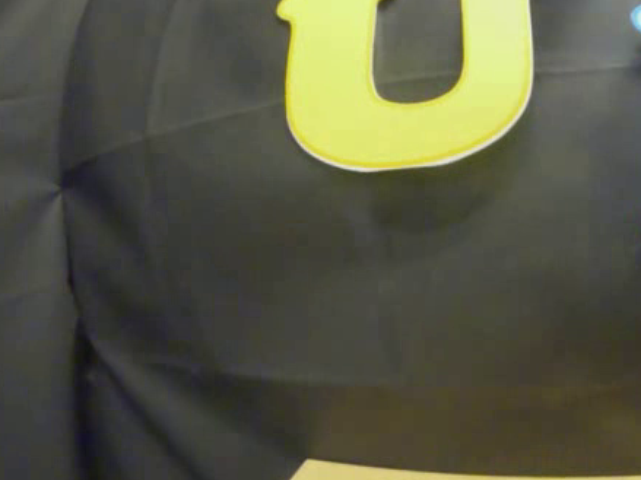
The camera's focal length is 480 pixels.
1. In this picture, how far from the camera is the spot at pixel (x=605, y=223)?
16 inches.
2. Say the depth of the spot at pixel (x=307, y=428).
It's 24 inches away.
3. Depth of the spot at pixel (x=392, y=387) from the viewer?
22 inches, roughly.
4. Please tell me the depth of the spot at pixel (x=210, y=390) as seen from the camera.
Depth: 27 inches.
5. How far away does the spot at pixel (x=465, y=340) sit from the point where this was shot?
Roughly 20 inches from the viewpoint.
6. What's the camera's distance to the spot at pixel (x=199, y=438)?
Around 29 inches.
7. Find the distance between the spot at pixel (x=606, y=153) and the camera.
The spot at pixel (x=606, y=153) sits about 16 inches away.
